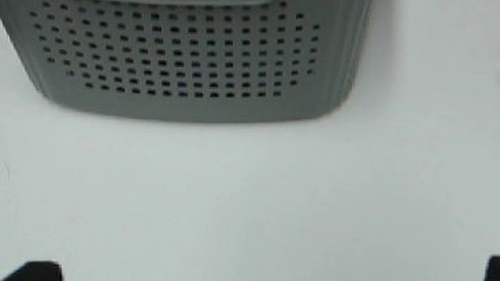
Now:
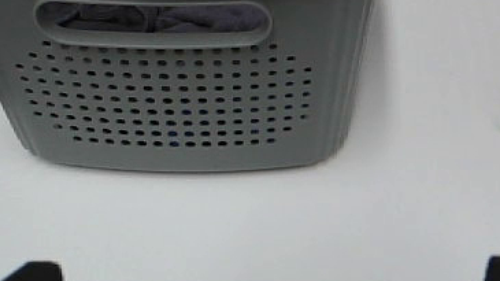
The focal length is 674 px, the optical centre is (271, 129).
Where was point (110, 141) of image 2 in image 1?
[121, 89]
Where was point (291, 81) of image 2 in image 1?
[299, 38]
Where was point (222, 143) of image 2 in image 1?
[230, 94]
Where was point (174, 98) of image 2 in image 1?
[184, 50]
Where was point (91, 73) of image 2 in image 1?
[103, 24]
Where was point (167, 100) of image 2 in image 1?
[178, 53]
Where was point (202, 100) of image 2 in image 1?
[211, 54]
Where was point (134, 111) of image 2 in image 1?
[145, 62]
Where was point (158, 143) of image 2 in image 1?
[167, 93]
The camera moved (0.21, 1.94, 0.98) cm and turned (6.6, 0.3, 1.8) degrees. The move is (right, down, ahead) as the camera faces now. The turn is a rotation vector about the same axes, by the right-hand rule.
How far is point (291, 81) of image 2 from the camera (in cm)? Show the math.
Same point in image 1: (299, 38)
Lens distortion: small
With the camera's turn undone = (299, 38) rotated by (-6.6, -0.3, -1.8) degrees = (294, 115)
Parallax in y = 115 - 81 = 34 px
Pixels from centre = 115 - 129 = -14 px
Depth = (focal length · move down - pixels from centre · move ahead) / parallax = (674 · 1.94 - (-14) · 0.98) / 34 = (1307.56 - (-13.72)) / 34 = 1321.28 / 34 = 38.9 cm
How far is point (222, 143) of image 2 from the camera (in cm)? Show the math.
Same point in image 1: (230, 94)
Lens distortion: small
With the camera's turn undone = (230, 94) rotated by (-6.6, -0.3, -1.8) degrees = (227, 173)
Parallax in y = 173 - 143 = 30 px
Pixels from centre = 173 - 129 = 44 px
Depth = (focal length · move down - pixels from centre · move ahead) / parallax = (674 · 1.94 - 44 · 0.98) / 30 = (1307.56 - 43.12) / 30 = 1264.44 / 30 = 42.1 cm
